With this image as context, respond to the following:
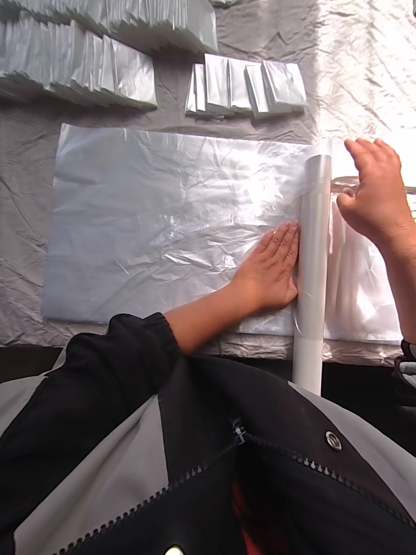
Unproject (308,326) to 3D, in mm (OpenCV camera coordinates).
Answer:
(145, 71, 319)

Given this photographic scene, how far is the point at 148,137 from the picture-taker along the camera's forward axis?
356 mm

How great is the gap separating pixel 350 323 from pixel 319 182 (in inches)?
8.77

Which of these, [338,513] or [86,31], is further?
[86,31]

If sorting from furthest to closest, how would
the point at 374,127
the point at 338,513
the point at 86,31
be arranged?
the point at 374,127 > the point at 86,31 > the point at 338,513

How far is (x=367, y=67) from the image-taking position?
15.14 inches

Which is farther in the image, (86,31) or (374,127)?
(374,127)

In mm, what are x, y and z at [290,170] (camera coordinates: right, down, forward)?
(134, -173, 357)

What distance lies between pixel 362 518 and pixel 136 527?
107mm

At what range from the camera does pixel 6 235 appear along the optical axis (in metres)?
0.338

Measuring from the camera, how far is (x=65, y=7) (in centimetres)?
31.6

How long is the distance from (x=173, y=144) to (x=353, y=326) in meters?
0.410

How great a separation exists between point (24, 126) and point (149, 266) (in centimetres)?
29.9

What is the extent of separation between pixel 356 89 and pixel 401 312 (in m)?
0.383

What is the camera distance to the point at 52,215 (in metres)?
0.345

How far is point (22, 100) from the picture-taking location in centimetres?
34.9

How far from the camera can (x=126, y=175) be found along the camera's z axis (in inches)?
13.96

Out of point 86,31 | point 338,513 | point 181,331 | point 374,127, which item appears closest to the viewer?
point 338,513

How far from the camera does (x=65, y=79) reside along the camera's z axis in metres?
0.325

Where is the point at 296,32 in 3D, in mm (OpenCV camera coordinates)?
(153, -424, 381)

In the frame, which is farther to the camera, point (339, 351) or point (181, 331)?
point (339, 351)

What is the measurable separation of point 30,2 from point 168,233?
373mm

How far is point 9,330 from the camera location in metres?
0.343
